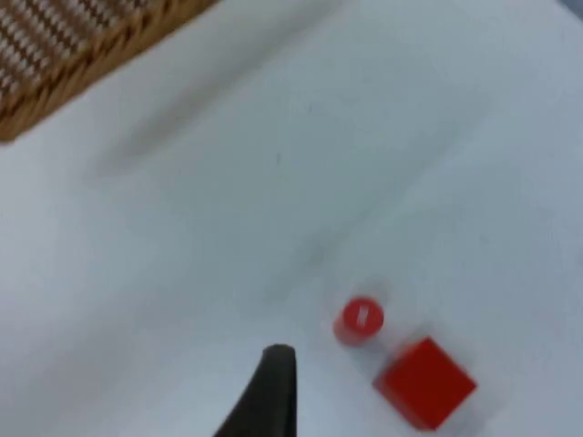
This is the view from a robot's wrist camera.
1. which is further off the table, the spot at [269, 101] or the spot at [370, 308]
It's the spot at [370, 308].
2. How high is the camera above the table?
The camera is at 0.443 metres.
